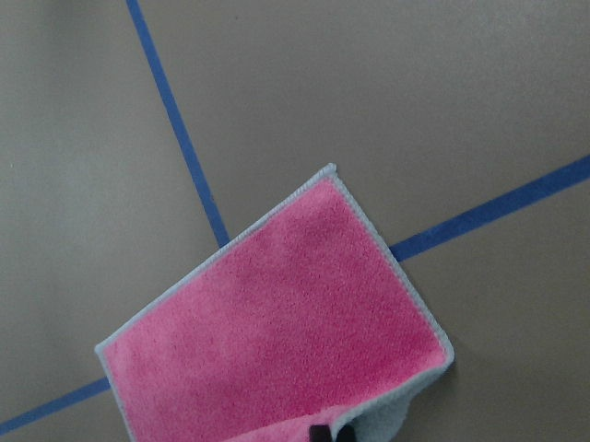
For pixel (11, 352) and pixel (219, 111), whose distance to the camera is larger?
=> Probably pixel (11, 352).
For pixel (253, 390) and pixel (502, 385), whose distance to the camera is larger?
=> Probably pixel (253, 390).
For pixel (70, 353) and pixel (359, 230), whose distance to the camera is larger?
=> Probably pixel (70, 353).
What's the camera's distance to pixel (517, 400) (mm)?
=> Somewhere near 211 mm.
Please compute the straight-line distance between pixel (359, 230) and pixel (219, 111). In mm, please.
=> Estimated: 130 mm.
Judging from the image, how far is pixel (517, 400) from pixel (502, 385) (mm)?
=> That's roughly 9 mm.
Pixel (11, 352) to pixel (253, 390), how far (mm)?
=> About 261 mm apart.
